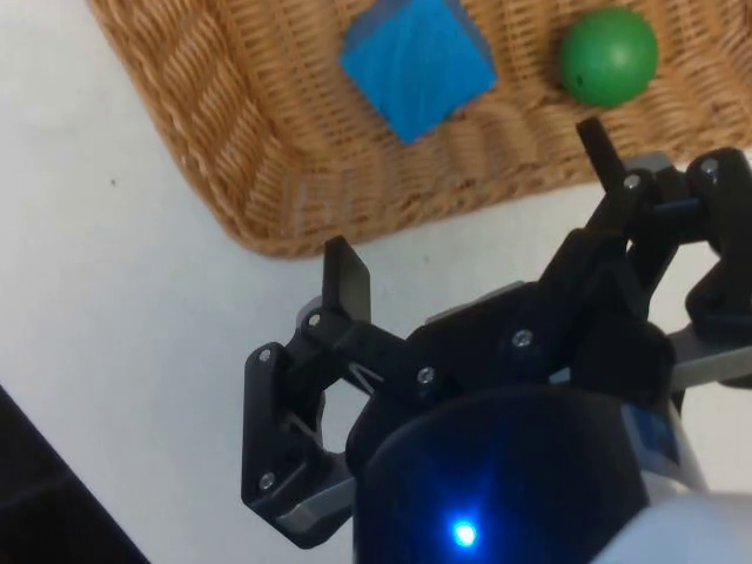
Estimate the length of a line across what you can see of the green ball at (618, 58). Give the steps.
Physical span ≈ 4.3 cm
Edges: (558, 58), (658, 58)
Span in pixels = 658 − 558 = 100 px
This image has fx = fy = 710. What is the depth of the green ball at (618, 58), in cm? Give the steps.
Depth = focal length × physical span / span in pixels = 710 × 4.3 / 100 = 30.5 cm
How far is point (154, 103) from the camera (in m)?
0.32
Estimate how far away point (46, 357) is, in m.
0.50
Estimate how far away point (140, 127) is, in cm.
39.6
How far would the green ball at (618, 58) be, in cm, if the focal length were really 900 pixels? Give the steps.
Depth = focal length × physical span / span in pixels = 900 × 4.3 / 100 = 38.7 cm
